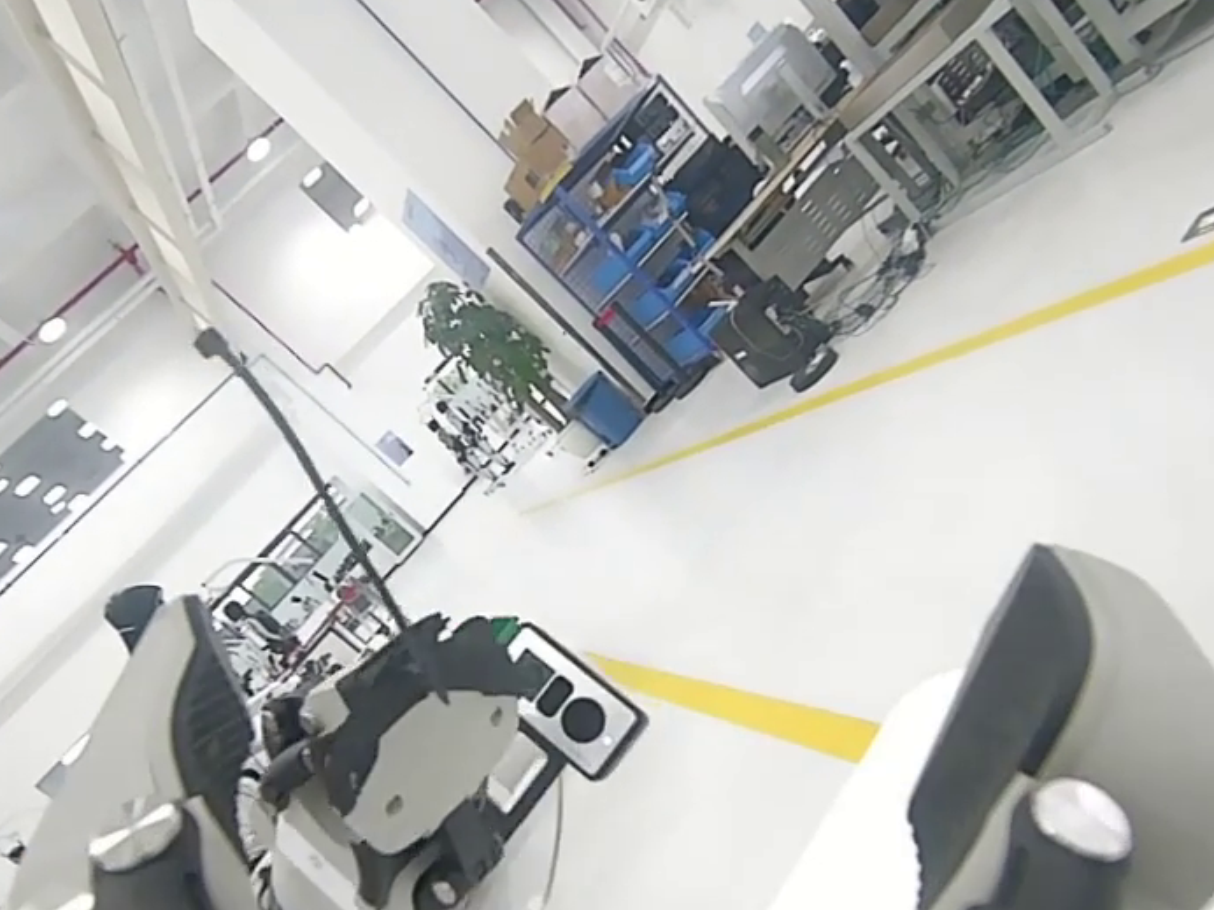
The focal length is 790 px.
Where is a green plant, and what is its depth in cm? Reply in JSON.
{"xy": [462, 318], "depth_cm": 545.1}
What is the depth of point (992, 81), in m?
3.583
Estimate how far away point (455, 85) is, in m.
5.045
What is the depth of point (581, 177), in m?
5.003
